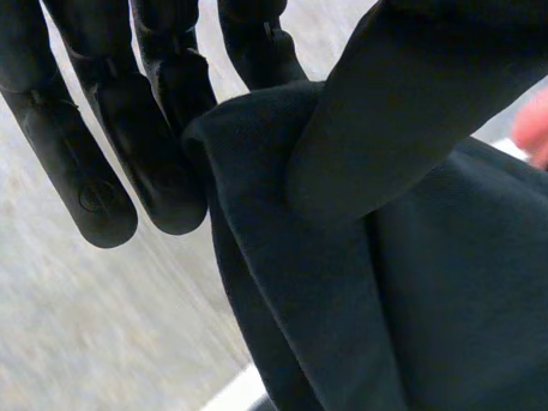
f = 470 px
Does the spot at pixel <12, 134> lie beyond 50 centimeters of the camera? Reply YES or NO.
YES.
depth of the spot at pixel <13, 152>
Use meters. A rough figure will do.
About 0.63 meters.
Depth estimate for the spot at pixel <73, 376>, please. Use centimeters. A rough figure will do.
About 62 centimeters.
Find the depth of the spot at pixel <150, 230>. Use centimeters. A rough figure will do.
About 69 centimeters.
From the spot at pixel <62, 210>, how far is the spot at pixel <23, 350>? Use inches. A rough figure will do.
About 8 inches.
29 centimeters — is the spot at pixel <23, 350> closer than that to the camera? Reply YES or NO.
NO.
